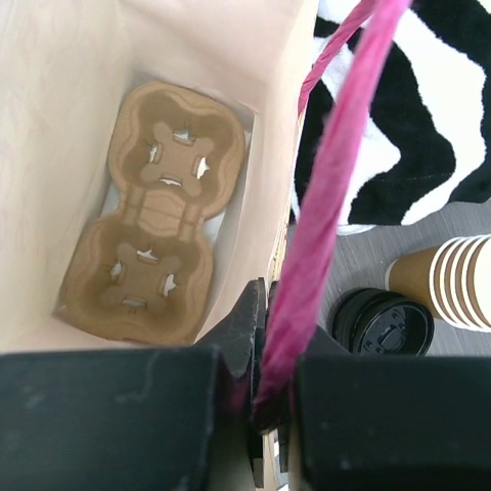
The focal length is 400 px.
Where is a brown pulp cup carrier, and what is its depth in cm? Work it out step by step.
Position in the image: (152, 214)
Endpoints: (122, 339), (186, 89)
Apparent size = sqrt((186 - 122)**2 + (339 - 89)**2) = 258 px
Actual size ~ 19.5 cm
Distance from the camera = focal length * actual size / apparent size = 400 * 19.5 / 258 = 30.2 cm
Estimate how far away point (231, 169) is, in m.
0.322
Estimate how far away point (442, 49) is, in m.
0.319
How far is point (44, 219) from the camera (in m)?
0.237
